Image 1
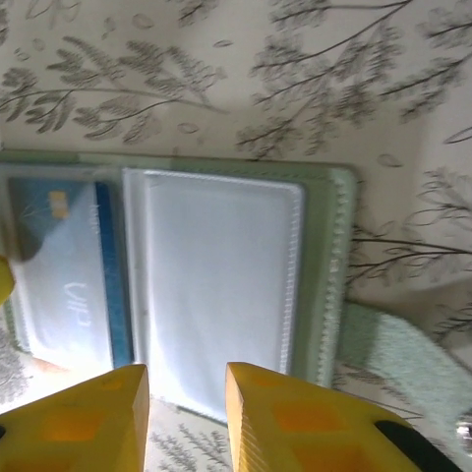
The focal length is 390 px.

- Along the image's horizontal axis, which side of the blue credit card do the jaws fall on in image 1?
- Right.
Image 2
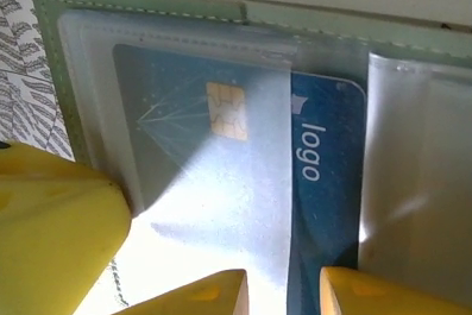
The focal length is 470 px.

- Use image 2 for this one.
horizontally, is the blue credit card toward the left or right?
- Right.
